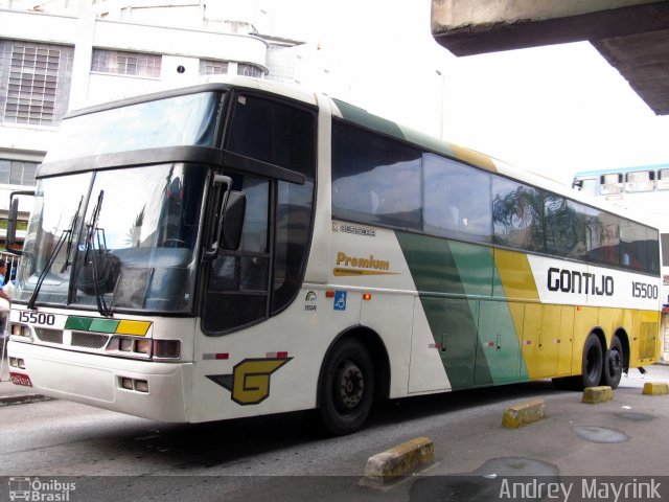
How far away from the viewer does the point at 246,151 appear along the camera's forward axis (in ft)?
18.3

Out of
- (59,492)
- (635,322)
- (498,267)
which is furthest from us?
(635,322)

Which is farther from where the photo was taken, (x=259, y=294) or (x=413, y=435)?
(x=413, y=435)

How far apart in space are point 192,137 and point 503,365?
6151 millimetres

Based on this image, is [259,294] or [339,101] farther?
[339,101]

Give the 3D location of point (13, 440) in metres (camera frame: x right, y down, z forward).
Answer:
(-3.20, 1.89, 5.98)

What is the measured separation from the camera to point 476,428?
7.40 meters

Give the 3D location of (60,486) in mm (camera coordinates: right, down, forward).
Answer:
(-2114, 1816, 4625)

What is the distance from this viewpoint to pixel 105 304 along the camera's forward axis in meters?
5.23

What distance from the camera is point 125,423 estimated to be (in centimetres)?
699

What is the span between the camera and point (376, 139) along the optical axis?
23.6 ft

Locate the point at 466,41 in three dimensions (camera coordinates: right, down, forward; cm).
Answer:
(126, -199, 571)

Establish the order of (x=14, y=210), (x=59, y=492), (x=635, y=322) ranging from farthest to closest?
(x=635, y=322) > (x=14, y=210) > (x=59, y=492)

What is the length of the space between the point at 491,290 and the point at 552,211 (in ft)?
8.59

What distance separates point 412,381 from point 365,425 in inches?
31.1

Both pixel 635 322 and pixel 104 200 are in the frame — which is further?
pixel 635 322

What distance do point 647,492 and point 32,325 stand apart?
576 cm

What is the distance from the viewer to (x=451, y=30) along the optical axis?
5582mm

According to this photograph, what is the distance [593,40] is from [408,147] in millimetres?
2574

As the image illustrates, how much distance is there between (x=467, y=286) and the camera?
8.46m

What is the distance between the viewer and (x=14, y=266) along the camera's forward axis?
1374cm

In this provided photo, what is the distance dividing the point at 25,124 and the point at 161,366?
25506mm

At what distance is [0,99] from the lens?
26.3 meters
